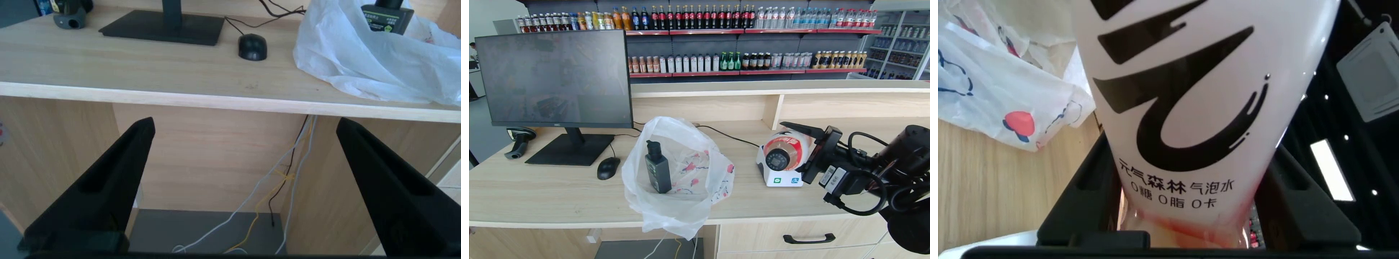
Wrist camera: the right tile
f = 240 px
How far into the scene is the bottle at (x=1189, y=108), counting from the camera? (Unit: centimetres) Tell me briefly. 5.8 cm.
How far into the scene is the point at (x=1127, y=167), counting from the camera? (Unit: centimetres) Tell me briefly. 7.9 cm.
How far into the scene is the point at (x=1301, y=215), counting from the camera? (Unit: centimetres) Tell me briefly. 7.1 cm.
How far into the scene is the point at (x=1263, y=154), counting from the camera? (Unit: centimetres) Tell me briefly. 7.4 cm.
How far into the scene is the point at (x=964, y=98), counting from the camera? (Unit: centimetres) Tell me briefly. 18.8 cm.
